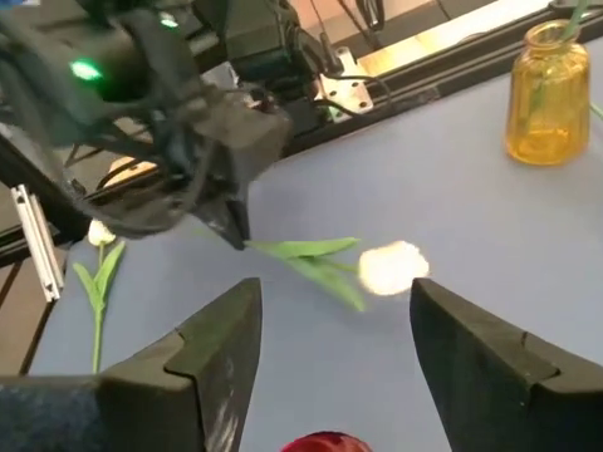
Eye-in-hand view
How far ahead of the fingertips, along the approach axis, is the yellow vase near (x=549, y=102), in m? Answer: 0.246 metres
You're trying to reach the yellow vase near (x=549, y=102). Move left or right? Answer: right
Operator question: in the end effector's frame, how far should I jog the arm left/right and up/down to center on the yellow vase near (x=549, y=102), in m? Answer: 0.189 metres right / 0.037 metres up
